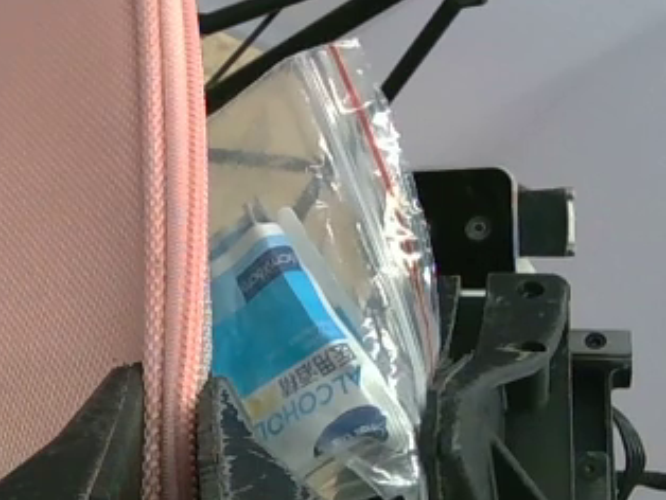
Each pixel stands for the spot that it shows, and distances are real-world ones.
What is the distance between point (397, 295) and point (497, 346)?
7.1cm

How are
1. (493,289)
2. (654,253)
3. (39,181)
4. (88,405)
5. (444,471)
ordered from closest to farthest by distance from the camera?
(88,405) → (444,471) → (39,181) → (493,289) → (654,253)

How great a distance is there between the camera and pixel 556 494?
0.21 meters

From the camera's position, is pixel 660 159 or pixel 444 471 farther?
pixel 660 159

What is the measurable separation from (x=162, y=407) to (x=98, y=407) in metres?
0.01

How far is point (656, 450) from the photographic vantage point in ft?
2.71

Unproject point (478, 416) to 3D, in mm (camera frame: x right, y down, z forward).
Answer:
(28, 32, 166)

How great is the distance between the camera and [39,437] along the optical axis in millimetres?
155

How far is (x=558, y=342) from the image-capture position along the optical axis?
0.782ft

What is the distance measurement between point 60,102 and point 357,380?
0.09 meters

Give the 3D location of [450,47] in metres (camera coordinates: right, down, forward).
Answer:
(0.131, -0.231, 0.968)

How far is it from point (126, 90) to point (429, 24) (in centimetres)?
41.4

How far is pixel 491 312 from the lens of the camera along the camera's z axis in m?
0.24

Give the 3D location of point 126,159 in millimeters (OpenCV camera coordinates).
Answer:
(-39, -17, 154)

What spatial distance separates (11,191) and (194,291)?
6.2cm

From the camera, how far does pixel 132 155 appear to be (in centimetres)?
15.3

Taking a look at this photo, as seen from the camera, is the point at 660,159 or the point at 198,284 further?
the point at 660,159

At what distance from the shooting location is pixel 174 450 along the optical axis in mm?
122

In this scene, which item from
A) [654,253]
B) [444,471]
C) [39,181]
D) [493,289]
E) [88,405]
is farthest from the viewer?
[654,253]

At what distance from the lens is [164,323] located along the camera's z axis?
133mm

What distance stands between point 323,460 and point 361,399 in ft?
0.04

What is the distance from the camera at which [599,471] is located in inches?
8.61

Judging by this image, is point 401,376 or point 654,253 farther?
point 654,253
